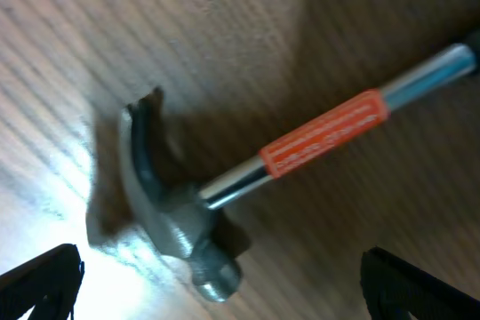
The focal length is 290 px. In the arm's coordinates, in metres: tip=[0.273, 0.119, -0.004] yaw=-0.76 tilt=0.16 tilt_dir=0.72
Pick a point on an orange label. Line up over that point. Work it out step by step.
Orange label: at (333, 128)
Spot straight below the gripper: (219, 262)
Gap right in the picture ≈ 0.031 m
Gap up in the picture ≈ 0.046 m
Picture right, in the arm's axes = (cos(yaw), sin(yaw)) = (cos(-0.76), sin(-0.76)) = (0.725, -0.689)
Picture up, in the arm's axes = (-sin(yaw), cos(yaw)) = (0.689, 0.725)
Move = gap right × picture right + gap up × picture up = 0.031 × (0.725, -0.689) + 0.046 × (0.689, 0.725) = (0.054, 0.012) m
Target = tip + move = (0.273, 0.119) + (0.054, 0.012) = (0.327, 0.131) m
Distance to move = √(0.054² + 0.012²) = 0.055 m
Lined up before moving (within 0.02 m)? 0.055 ≥ 0.02, so no
